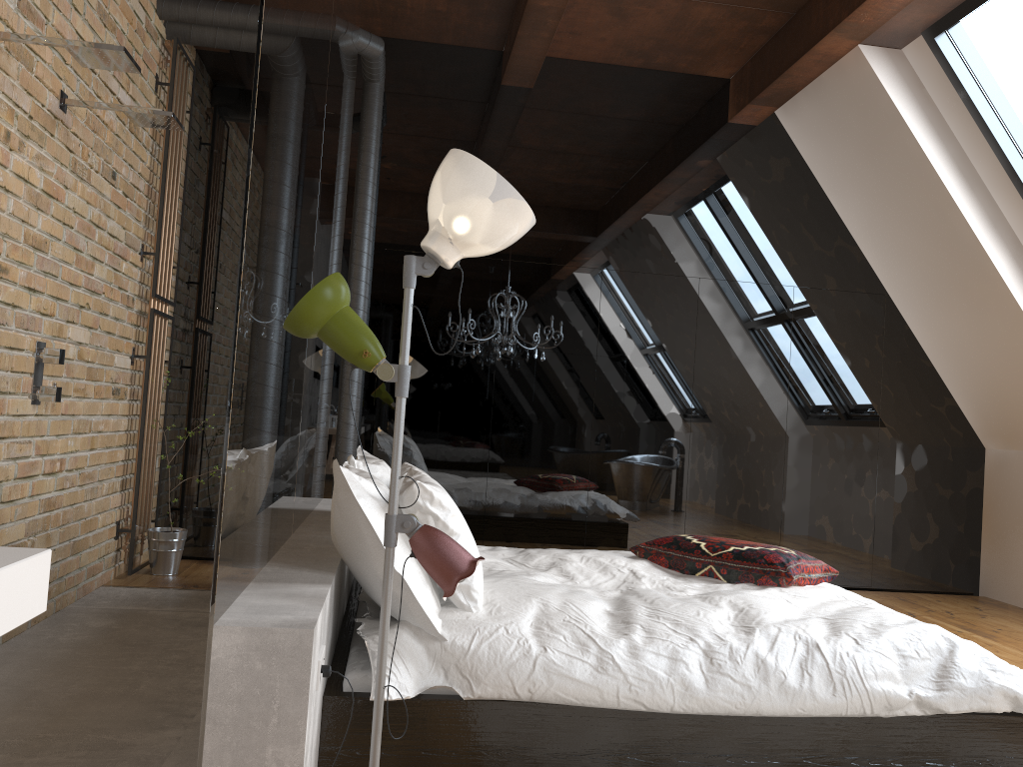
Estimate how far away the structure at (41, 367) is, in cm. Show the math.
Opposite edges: (43, 341), (36, 404)
Actual size ≈ 25.0 cm
Size in the image = √((43 − 36)² + (404 − 341)²) = 63 px
Focal length ≈ 890 px
Distance = focal length × actual size ÷ size in the image = 890 × 25.0 ÷ 63 = 353.2 cm
